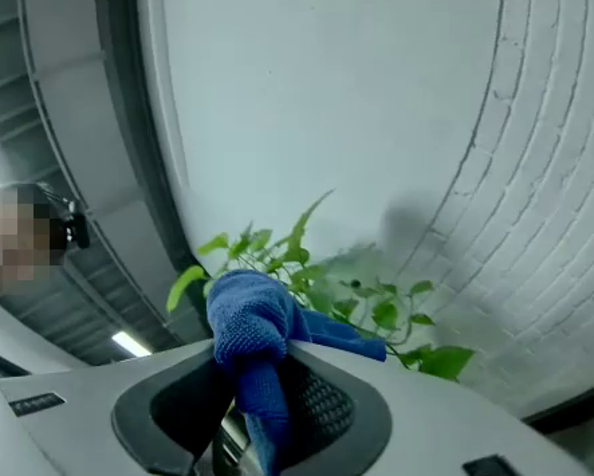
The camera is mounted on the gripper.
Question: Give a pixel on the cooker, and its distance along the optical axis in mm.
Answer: not visible

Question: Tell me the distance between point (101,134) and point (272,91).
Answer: 1593 mm

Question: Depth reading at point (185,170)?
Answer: 1503 mm

